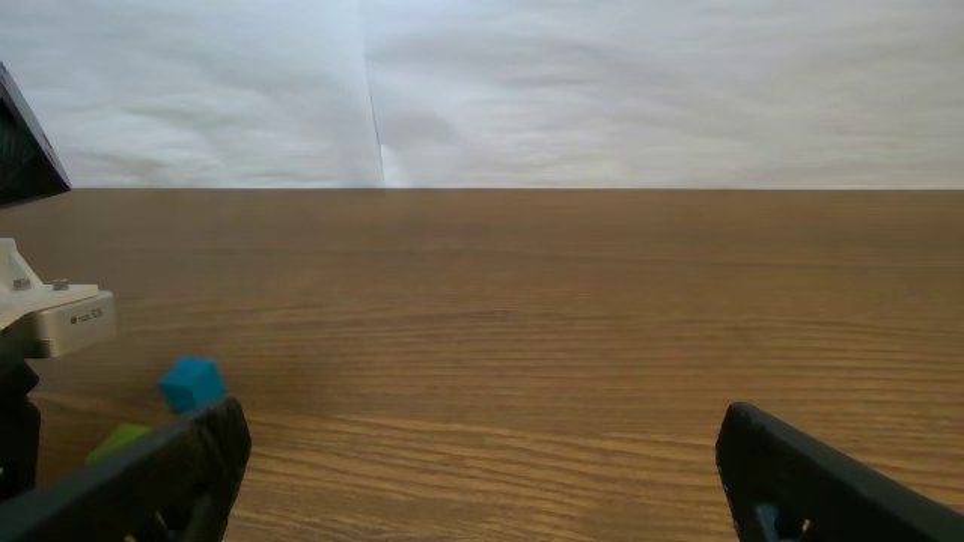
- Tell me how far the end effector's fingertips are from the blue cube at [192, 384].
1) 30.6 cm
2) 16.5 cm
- 1
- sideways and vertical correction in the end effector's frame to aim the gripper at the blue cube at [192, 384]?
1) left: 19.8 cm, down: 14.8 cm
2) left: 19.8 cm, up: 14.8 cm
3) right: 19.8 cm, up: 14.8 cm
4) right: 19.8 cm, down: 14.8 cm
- 1
